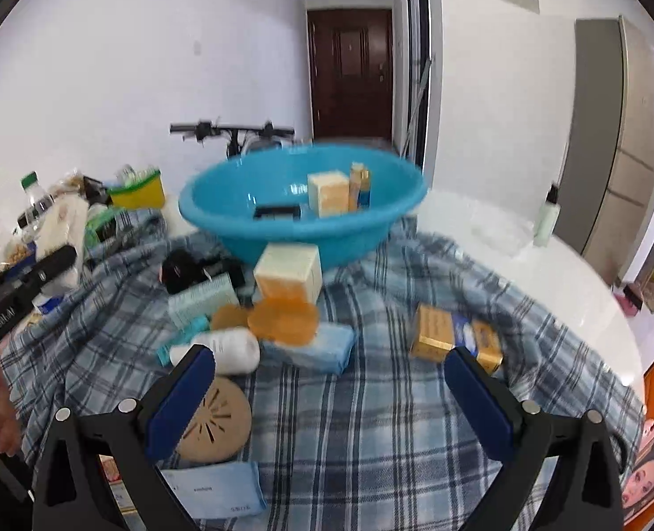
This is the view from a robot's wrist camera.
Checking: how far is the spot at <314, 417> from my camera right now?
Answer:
187 mm
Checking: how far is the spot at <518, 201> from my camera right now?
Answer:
1451 mm
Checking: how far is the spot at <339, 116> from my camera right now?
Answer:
3704 mm
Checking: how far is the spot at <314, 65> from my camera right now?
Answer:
3214 mm
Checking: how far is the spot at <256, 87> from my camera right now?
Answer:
1759 mm
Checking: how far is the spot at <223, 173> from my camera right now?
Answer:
419 mm
